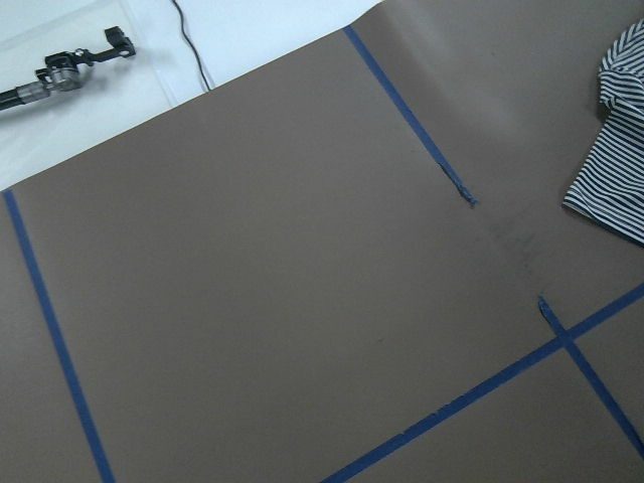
- real distance pixel 170,364 to pixel 166,94: 37.4 cm
- closer to camera (pixel 170,364 vs pixel 140,31): Pixel 170,364
- distance camera to pixel 320,48: 52.2 cm
- pixel 298,261 camera depth: 45.2 cm
- farthest of pixel 411,225 and pixel 166,94: Pixel 166,94
- pixel 84,127 camera range: 61.4 cm
- pixel 298,261–pixel 411,225 distance: 11.5 cm
